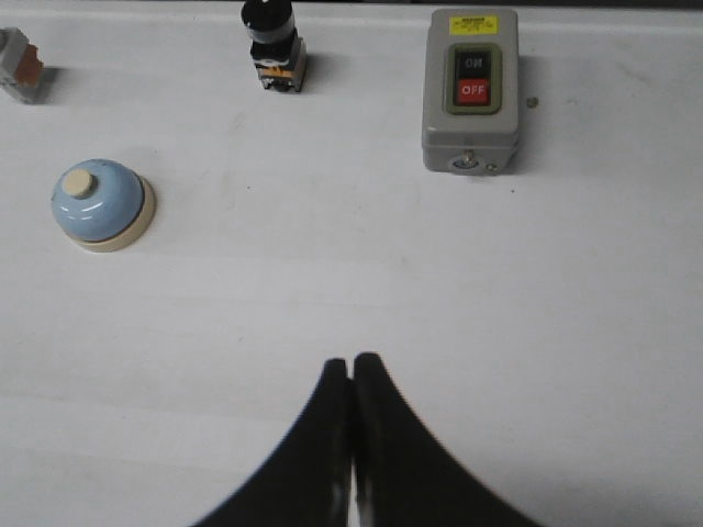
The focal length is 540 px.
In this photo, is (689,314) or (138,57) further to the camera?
(138,57)

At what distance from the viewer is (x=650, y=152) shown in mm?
366

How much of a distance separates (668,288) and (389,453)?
1.038 feet

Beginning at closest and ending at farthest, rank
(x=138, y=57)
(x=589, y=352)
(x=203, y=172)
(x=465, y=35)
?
(x=589, y=352) → (x=465, y=35) → (x=203, y=172) → (x=138, y=57)

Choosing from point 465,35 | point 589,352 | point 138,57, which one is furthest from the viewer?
point 138,57

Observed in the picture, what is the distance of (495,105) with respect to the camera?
0.330 meters

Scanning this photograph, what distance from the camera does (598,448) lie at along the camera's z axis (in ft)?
0.989

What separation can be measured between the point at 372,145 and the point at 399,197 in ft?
0.151

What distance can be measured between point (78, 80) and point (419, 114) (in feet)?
0.893

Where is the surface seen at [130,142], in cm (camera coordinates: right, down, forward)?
(-16.3, -8.2, 40.9)

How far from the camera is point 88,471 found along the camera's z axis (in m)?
0.322

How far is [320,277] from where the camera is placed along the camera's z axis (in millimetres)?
355

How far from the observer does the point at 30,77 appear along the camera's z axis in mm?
415

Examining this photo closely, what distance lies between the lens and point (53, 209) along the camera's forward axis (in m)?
0.358

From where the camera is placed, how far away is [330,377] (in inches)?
3.99

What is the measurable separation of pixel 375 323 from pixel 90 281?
19.5cm

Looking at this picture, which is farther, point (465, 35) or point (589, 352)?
point (465, 35)

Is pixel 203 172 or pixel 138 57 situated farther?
pixel 138 57

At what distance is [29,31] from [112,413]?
0.336m

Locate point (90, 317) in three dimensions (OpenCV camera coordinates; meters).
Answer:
(-0.169, 0.044, 0.358)

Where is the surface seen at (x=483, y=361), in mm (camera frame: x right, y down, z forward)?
(81, 67, 325)

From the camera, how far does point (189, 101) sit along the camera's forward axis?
41.8cm

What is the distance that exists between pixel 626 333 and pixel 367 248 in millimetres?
164
